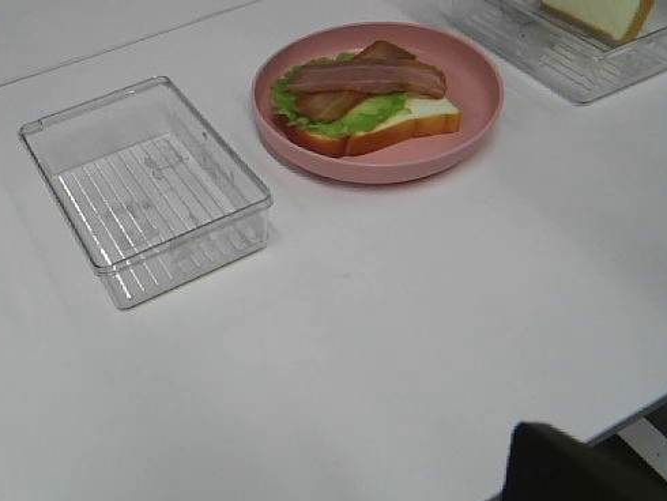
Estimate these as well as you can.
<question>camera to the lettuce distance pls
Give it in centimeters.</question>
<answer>55.3</answer>
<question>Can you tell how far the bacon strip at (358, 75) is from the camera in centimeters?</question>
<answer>57.1</answer>
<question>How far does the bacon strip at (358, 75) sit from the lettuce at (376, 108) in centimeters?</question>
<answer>3.9</answer>
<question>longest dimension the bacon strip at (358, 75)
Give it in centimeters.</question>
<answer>12.7</answer>
